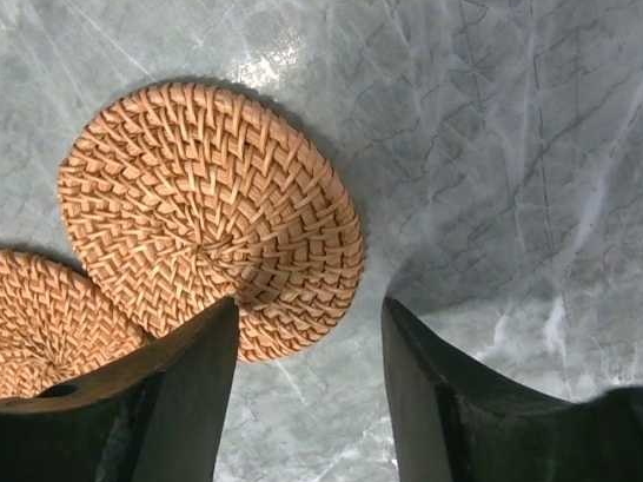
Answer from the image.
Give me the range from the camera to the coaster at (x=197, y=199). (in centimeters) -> about 13.9 cm
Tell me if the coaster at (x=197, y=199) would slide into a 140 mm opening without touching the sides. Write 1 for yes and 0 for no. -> 1
